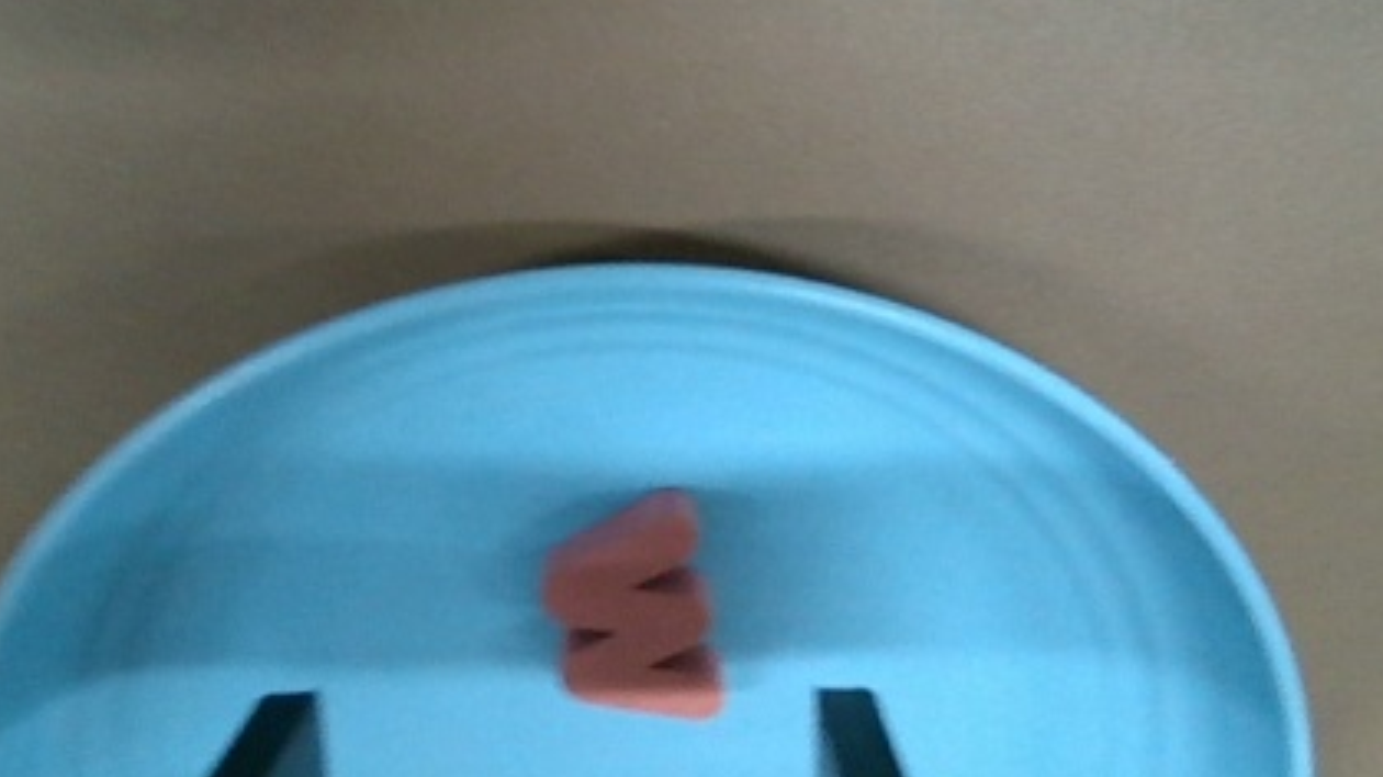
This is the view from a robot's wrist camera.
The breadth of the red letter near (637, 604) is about 2.2 cm.
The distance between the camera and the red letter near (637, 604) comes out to 18.4 cm.
